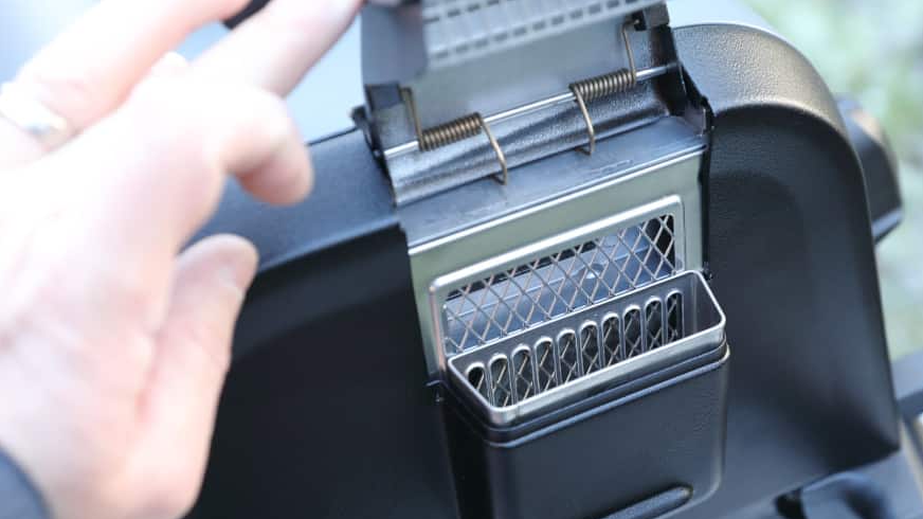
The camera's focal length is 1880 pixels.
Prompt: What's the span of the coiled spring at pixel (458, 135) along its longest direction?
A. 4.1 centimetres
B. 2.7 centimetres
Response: B. 2.7 centimetres

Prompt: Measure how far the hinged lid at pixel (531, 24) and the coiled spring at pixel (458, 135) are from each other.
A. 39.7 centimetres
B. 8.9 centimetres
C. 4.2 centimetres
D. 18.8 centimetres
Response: C. 4.2 centimetres

